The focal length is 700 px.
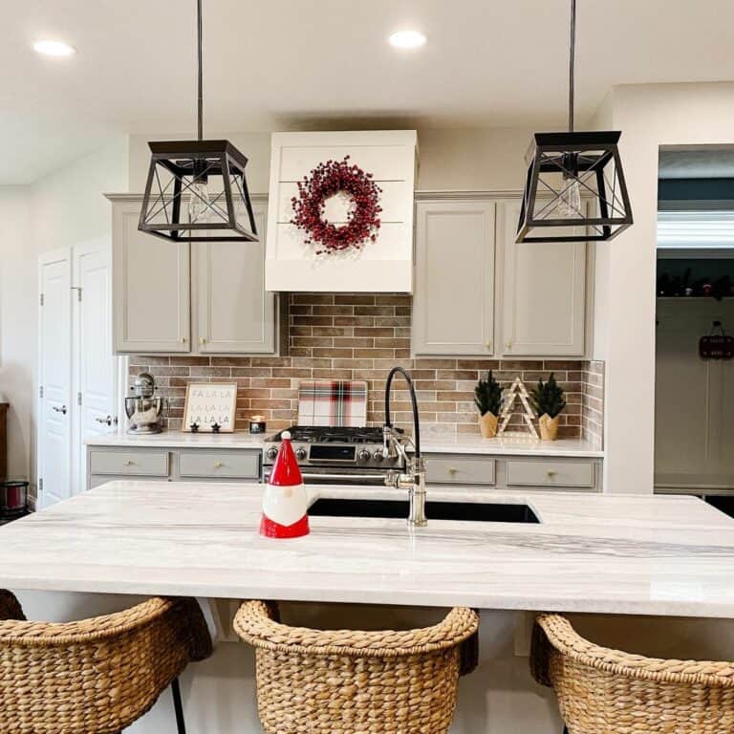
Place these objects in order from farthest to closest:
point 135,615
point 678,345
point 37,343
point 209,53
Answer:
point 678,345 > point 37,343 > point 209,53 > point 135,615

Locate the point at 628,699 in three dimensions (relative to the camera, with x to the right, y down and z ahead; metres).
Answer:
(0.51, 0.65, 1.38)

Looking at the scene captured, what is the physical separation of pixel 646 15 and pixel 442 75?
3.26 feet

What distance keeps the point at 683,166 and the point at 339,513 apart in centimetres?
405

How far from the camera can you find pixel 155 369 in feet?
14.9

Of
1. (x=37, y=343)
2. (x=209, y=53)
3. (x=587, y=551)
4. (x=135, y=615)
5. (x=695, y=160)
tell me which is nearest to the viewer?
(x=135, y=615)

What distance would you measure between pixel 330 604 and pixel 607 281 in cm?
252

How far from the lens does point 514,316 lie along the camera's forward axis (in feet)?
13.1

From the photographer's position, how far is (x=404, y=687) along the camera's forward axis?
1.44m

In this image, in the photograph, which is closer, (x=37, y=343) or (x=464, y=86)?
(x=464, y=86)

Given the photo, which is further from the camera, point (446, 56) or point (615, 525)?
point (446, 56)

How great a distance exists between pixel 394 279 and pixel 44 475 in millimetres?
3623

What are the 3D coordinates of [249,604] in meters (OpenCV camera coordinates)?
(-0.26, 0.53, 1.57)

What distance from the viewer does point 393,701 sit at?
4.72 ft

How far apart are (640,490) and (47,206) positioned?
195 inches

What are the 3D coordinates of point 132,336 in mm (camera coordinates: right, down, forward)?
(-1409, -181, 4223)

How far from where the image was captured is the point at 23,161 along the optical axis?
5.28 metres

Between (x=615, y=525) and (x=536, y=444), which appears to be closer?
(x=615, y=525)

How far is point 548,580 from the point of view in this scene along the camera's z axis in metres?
1.63

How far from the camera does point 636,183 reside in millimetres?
3652

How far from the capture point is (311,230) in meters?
3.93

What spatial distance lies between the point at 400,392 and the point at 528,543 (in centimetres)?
250

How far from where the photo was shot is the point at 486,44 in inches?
123
